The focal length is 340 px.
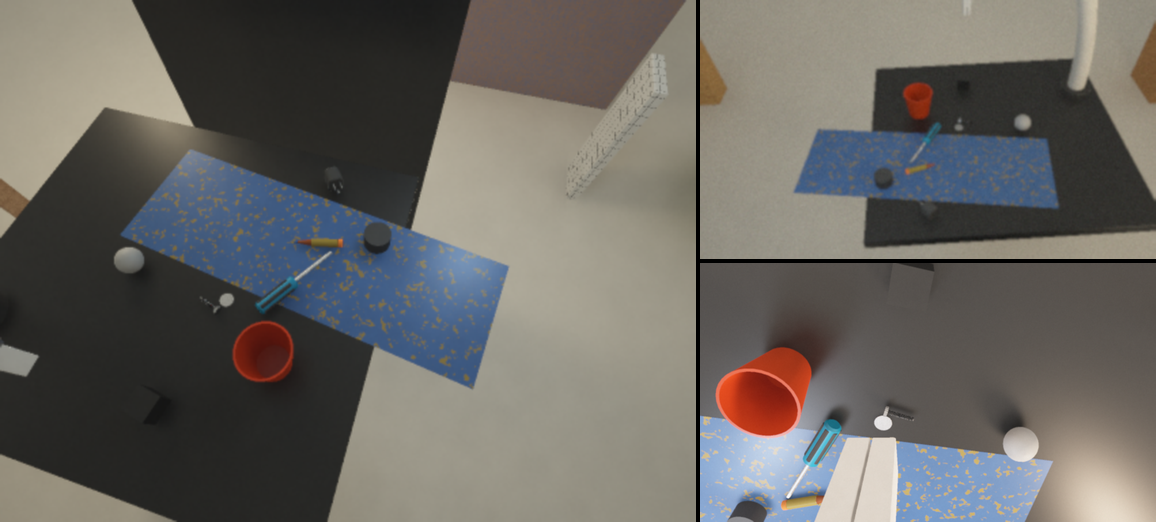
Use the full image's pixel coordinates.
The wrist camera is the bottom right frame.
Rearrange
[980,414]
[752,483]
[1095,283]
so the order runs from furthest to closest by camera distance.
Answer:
[752,483], [980,414], [1095,283]

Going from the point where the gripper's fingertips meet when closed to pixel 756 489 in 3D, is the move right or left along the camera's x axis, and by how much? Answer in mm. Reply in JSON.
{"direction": "left", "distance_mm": 237}

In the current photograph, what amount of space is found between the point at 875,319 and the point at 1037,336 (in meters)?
0.19

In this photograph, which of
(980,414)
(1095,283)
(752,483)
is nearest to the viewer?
(1095,283)

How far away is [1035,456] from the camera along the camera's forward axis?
47.9 cm

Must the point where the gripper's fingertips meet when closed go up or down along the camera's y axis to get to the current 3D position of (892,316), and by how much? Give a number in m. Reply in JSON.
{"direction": "up", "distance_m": 0.109}

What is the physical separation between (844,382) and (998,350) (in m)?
0.19

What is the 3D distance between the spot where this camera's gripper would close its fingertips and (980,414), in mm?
325

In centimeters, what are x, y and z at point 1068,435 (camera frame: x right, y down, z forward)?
(19.2, 5.9, 46.1)

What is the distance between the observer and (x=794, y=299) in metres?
0.36

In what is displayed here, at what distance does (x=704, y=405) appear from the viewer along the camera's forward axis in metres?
0.43

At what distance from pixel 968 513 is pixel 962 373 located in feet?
0.82

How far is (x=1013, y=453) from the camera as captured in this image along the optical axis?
42.4cm

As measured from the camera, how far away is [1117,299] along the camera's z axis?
36.7 centimetres

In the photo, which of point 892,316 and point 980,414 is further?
point 980,414

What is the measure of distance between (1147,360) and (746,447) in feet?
1.75

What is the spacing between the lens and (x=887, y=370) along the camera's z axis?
1.339ft

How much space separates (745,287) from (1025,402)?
35.2cm

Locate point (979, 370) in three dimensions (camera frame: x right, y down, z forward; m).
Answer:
(0.063, -0.027, 0.409)

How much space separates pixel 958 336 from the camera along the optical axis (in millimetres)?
387

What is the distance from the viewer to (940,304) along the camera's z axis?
36.8cm

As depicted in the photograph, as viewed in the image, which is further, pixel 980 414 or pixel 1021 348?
pixel 980 414

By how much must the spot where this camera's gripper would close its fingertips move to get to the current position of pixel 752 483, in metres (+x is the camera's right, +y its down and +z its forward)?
(-0.240, 0.110, 0.371)

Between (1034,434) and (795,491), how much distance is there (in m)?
0.36

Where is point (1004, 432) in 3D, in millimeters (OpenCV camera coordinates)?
(104, 54, 457)

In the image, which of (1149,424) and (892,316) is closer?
(892,316)

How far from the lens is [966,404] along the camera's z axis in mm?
434
